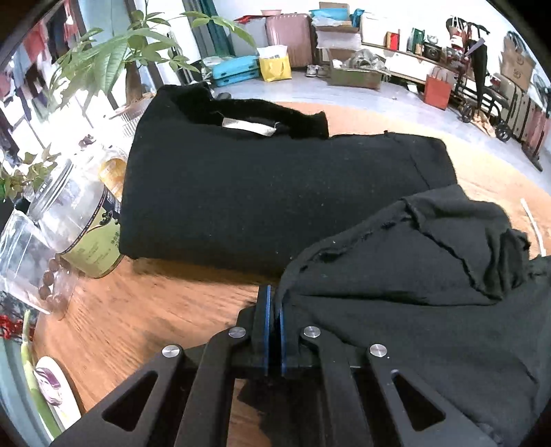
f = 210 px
How far back from the lens is the wooden table located at (138, 309)?
=> about 16.0 cm
So how far is the loose black garment located at (424, 275) from the folded black garment located at (269, 193)?
=> about 13.0 cm
If I drew a straight line from point (298, 174) to the wooden table located at (138, 309), how long would it be?
=> about 18.4 cm
depth from camera for point (298, 174)
=> about 15.5 cm
Tell me the distance between the camera and point (159, 166).
=> about 15.2 cm
From where this photo was taken, how far away is the folded black garment located at (269, 193)?
=> about 14.8 cm
Find the distance between the loose black garment located at (424, 275) and the camera.
=> about 12.5 cm
